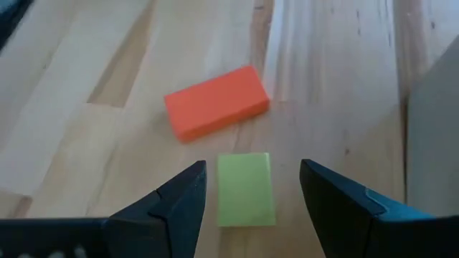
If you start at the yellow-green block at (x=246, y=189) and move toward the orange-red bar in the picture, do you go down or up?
Up
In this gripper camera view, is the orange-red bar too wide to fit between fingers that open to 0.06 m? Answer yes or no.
No
